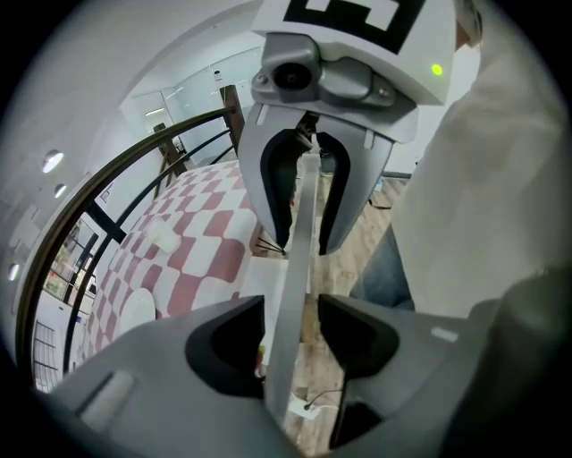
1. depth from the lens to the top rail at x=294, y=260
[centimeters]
9.8 cm
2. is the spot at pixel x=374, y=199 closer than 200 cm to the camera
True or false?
True
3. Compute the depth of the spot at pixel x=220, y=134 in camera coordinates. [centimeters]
105.4 cm
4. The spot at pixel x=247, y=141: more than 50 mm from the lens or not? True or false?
True
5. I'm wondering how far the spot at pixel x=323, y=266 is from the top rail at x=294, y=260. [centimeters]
90.5 cm
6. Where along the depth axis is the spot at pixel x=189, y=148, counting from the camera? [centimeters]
284.3 cm
